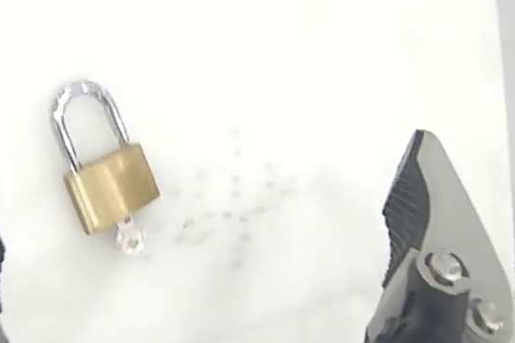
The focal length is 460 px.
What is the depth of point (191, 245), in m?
0.281
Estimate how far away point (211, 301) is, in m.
0.287
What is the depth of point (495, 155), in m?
0.554
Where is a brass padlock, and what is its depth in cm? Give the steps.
Pixel: (115, 187)
Edges: (69, 84), (138, 250)
Size in the image = √((138 - 69)² + (250 - 84)²) = 180 px
Real size ≈ 10.1 cm
Depth = focal length · real size / size in the image = 460 · 10.1 / 180 = 25.8 cm
